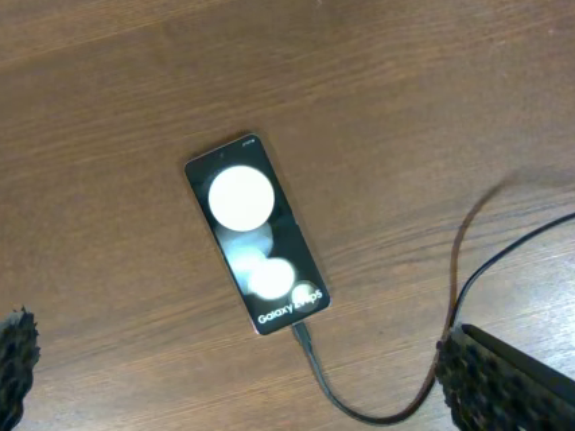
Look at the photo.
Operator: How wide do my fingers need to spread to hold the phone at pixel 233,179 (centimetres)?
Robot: Best guess: 6.9 cm.
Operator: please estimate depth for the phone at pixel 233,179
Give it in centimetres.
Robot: 37.8 cm or so.
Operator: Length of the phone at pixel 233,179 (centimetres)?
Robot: It comes to about 16.5 cm.
